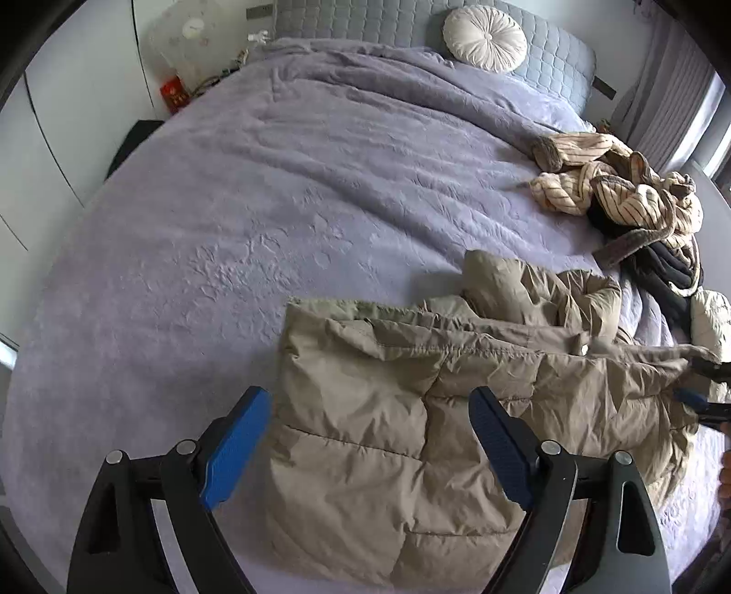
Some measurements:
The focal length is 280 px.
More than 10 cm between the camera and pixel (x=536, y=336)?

Yes

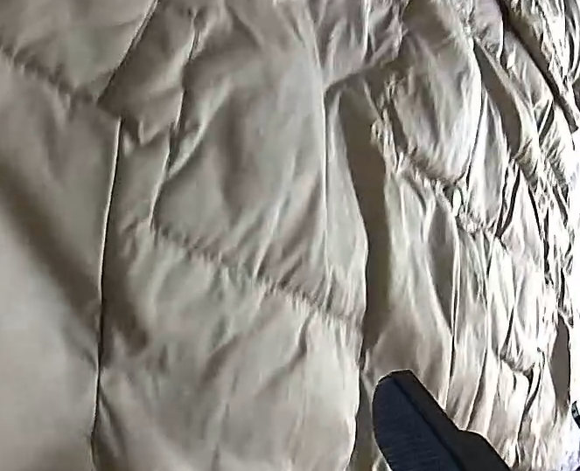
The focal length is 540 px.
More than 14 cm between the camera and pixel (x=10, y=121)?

No

